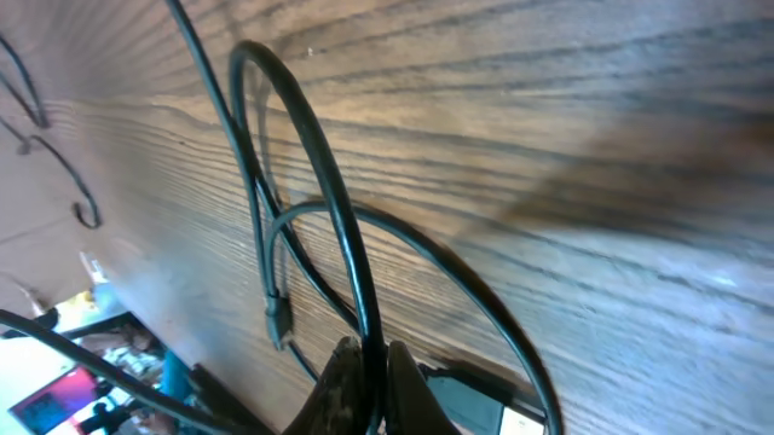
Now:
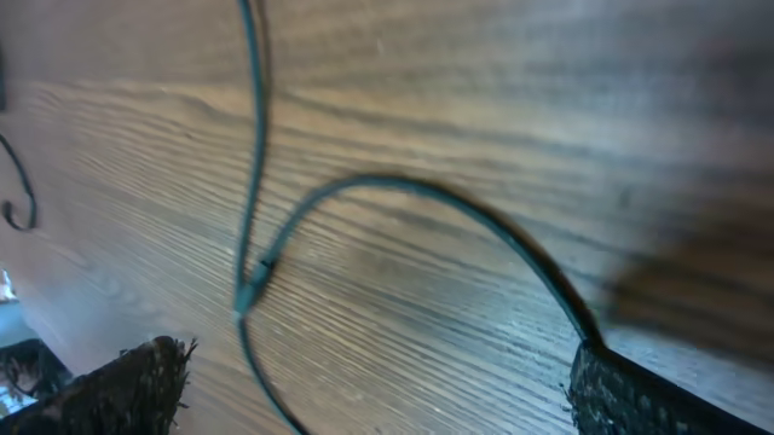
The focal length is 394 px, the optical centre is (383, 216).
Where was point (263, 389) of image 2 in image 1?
[297, 360]
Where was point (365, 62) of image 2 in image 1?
[302, 68]
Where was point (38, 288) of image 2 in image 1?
[118, 273]
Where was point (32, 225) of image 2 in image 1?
[97, 223]
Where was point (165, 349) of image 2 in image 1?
on the gripper
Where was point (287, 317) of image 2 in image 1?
[300, 301]
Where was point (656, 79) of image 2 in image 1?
[569, 71]
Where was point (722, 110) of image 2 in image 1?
[640, 102]
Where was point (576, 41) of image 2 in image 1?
[484, 34]
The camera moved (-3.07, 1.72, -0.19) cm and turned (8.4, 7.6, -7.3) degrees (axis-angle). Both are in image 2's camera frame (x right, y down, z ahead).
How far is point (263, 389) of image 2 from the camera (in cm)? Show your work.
Match in image 1: (297, 360)
Lens distortion: small
Corrected for the turn = (297, 360) rotated by (-8.4, -7.6, 7.3) degrees = (208, 420)
Parallax in x = 208 − 263 = -55 px
Pixels from centre = 208 − 383 = -175 px
Depth = (focal length × move right − pixels from centre × move ahead) ÷ parallax = (394 × (-3.07) − (-175) × (-0.19)) ÷ (-55) = (-1209.58 − 33.25) ÷ (-55) = -1242.83 ÷ (-55) = 22.6 cm
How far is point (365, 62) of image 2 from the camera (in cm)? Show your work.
Match in image 1: (302, 68)
Lens distortion: small
Corrected for the turn = (302, 68) rotated by (-8.4, -7.6, 7.3) degrees = (267, 115)
Parallax in x = 267 − 365 = -98 px
Pixels from centre = 267 − 383 = -116 px
Depth = (focal length × move right − pixels from centre × move ahead) ÷ parallax = (394 × (-3.07) − (-116) × (-0.19)) ÷ (-98) = (-1209.58 − 22.04) ÷ (-98) = -1231.62 ÷ (-98) = 12.6 cm
